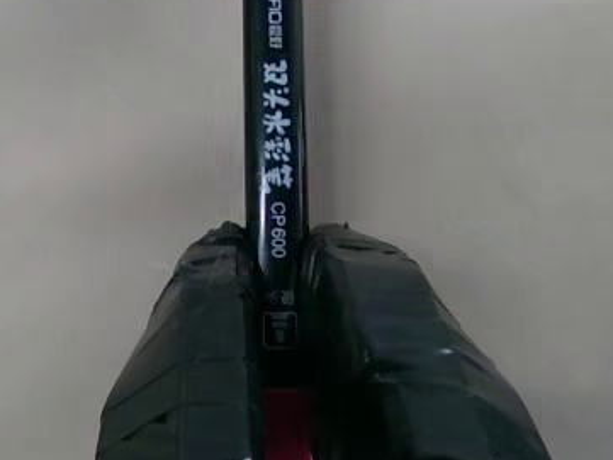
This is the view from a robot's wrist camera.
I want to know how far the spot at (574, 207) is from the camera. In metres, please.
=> 0.113 m
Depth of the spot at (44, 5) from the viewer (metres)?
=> 0.114 m
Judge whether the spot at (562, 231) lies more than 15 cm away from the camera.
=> Nope
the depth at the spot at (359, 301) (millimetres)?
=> 74 mm
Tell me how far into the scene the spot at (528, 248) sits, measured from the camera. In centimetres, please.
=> 11.0 cm
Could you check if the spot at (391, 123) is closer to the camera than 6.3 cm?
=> Nope
